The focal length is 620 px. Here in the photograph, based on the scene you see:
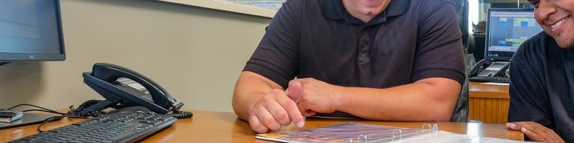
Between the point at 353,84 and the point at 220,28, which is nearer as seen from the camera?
the point at 353,84

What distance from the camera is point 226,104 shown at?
2915 mm

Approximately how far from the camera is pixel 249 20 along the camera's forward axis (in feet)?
10.5

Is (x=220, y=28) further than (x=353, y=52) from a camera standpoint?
Yes

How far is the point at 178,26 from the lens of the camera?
2413 mm

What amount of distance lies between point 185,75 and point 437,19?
123 cm

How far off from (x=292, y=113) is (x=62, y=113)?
26.0 inches

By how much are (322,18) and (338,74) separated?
152mm

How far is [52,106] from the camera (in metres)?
1.69

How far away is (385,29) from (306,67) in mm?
232

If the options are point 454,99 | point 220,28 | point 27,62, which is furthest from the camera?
point 220,28

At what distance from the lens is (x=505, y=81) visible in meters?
3.06

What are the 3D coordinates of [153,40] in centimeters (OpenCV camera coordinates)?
(-46, -11, 220)

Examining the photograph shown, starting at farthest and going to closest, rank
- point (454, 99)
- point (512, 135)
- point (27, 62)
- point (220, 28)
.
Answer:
point (220, 28) > point (27, 62) > point (454, 99) > point (512, 135)

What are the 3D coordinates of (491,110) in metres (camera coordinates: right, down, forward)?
(0.90, 0.18, 2.66)

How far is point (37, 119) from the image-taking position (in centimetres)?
131

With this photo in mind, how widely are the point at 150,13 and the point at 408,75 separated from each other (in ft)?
3.37

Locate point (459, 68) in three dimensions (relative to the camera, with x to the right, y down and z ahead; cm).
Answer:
(41, -1, 142)

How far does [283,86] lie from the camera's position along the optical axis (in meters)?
1.59

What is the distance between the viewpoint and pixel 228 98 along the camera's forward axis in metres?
2.92

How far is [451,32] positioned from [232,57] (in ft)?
5.22

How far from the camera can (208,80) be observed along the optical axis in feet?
8.84
